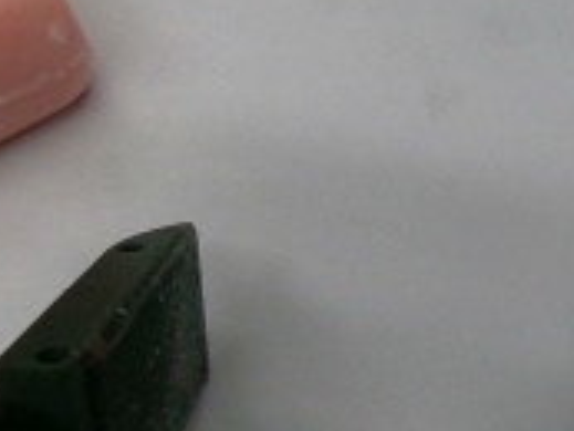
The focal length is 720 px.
Input: Between the spot at pixel (525, 306) and the spot at pixel (492, 24), which is nearer the lens?
[A] the spot at pixel (492, 24)
[B] the spot at pixel (525, 306)
Output: B
Input: How far back from the lens is the spot at pixel (429, 336)?
[A] 236 millimeters
[B] 108 millimeters
Output: B
Input: I'd like the distance from the camera to the spot at pixel (459, 107).
[A] 128 millimeters
[B] 224 millimeters
[C] 392 millimeters
Output: A
Input: Which lies at a shorter distance from the camera: the spot at pixel (522, 429) or the spot at pixel (326, 41)?
[A] the spot at pixel (326, 41)
[B] the spot at pixel (522, 429)
Output: B
Input: How much distance separates the camera from the spot at pixel (373, 114)?
[A] 129 millimeters
[B] 66 millimeters
Output: A
Input: What's the straight distance from the spot at pixel (326, 41) over to the spot at pixel (373, 114) in millimeters? Roughly is fine.
Output: 19 millimeters
Input: Any idea how far the spot at pixel (429, 336) is from the spot at pixel (459, 107)?
[A] 44 millimeters
[B] 68 millimeters
[C] 28 millimeters
Output: A
Input: Length of the straight line joining the spot at pixel (492, 24) and the spot at pixel (525, 306)?
[A] 58 millimeters
[B] 258 millimeters
[C] 28 millimeters
[D] 123 millimeters
Output: A
